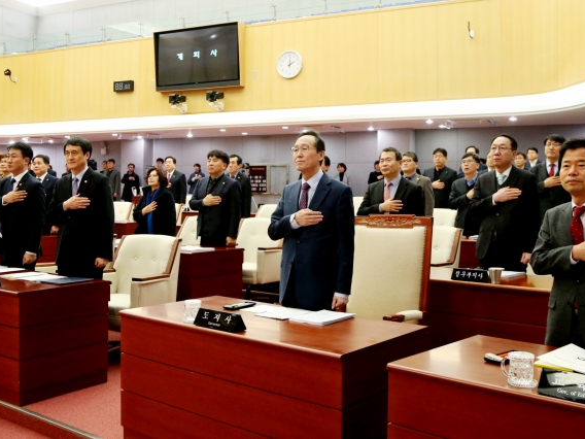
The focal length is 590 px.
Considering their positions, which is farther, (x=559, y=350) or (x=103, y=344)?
(x=103, y=344)

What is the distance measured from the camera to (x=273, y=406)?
220 cm

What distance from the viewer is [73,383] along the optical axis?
145 inches

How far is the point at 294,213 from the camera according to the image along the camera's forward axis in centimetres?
311

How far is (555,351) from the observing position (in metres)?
2.04

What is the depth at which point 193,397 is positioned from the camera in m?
2.46

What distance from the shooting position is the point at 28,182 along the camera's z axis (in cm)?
462

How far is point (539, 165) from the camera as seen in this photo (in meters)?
6.01

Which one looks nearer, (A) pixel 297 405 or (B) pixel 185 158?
(A) pixel 297 405

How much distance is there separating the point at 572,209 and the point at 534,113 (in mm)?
7797

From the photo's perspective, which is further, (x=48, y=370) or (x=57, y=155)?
(x=57, y=155)

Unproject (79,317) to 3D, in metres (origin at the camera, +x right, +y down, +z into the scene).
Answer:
(-1.33, 0.61, 3.72)

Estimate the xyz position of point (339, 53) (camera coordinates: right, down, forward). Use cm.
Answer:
(86, -304, 1086)

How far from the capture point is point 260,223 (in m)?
6.29

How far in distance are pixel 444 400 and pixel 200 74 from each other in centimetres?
1100

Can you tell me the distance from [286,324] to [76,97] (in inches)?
488

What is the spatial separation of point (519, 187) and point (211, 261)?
2.60 metres

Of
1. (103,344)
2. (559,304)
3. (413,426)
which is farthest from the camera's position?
(103,344)

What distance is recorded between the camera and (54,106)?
13.8 meters

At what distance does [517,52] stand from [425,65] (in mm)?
1484

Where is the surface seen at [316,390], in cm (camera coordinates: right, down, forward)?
(8, 60, 208)

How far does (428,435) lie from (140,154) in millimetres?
13721

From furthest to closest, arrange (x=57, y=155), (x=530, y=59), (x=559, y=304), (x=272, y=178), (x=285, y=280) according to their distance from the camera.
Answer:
1. (x=57, y=155)
2. (x=272, y=178)
3. (x=530, y=59)
4. (x=285, y=280)
5. (x=559, y=304)
